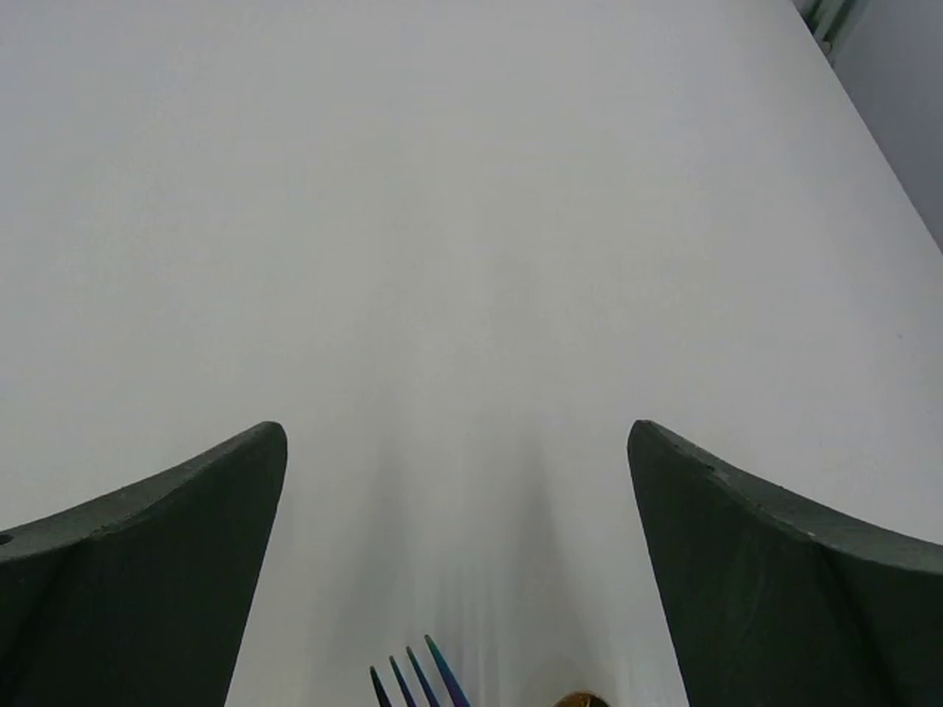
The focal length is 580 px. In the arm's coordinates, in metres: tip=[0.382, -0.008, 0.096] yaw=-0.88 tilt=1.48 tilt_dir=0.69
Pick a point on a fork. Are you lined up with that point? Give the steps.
Fork: at (436, 656)
Going straight down, the gripper lands at: (457, 535)
Error right in the image ≈ -0.008 m
Error up in the image ≈ -0.040 m
Image right, in the arm's axes = (cos(yaw), sin(yaw)) = (cos(-0.88), sin(-0.88)) = (0.637, -0.771)
Image up, in the arm's axes = (-sin(yaw), cos(yaw)) = (0.771, 0.637)
Move = error right × image right + error up × image up = -0.008 × (0.637, -0.771) + (-0.040) × (0.771, 0.637) = (-0.036, -0.019) m
New position = tip + move = (0.382, -0.008) + (-0.036, -0.019) = (0.346, -0.027) m
Distance to move = √((-0.036)² + (-0.019)²) = 0.041 m
Lined up (within 0.02 m)? 0.041 ≥ 0.02, so no
